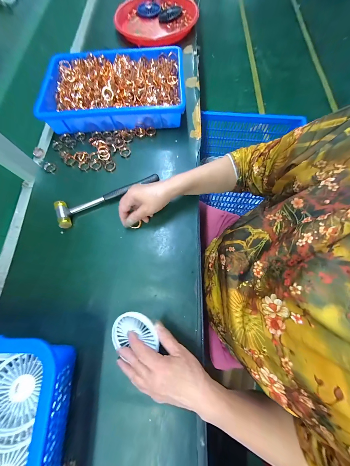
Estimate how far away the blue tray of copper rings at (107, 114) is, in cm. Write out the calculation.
Endpoints: (35, 101), (185, 94)
Real span ≈ 41.3 cm
Span in pixels = sqrt((185 - 35)^2 + (101 - 94)^2) = 150 px
Focal length ≈ 160 px
Depth = focal length * real span / span in pixels = 160 * 41.3 / 150 = 44.1 cm
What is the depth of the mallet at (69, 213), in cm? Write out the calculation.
Endpoints: (54, 208), (159, 178)
Real span ≈ 25.4 cm
Span in pixels = sqrt((159 - 54)^2 + (208 - 178)^2) = 109 px
Depth = focal length * real span / span in pixels = 160 * 25.4 / 109 = 37.3 cm
